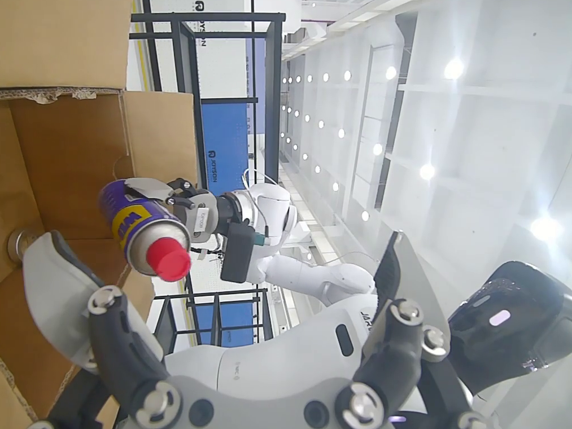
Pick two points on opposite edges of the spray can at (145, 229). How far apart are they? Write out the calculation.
True size ≈ 5.7 cm
Endpoints: (123, 252), (166, 210)
Size in the image = √((166 − 123)² + (252 − 210)²) = 60 px
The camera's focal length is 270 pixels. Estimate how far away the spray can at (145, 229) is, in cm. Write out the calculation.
Depth = focal length × true size / size in the image = 270 × 5.7 / 60 = 25.6 cm
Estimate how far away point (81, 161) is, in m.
0.385
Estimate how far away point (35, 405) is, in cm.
19.7
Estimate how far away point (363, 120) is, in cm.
547.6
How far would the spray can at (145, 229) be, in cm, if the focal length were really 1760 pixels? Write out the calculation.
Depth = focal length × true size / size in the image = 1760 × 5.7 / 60 = 167.2 cm
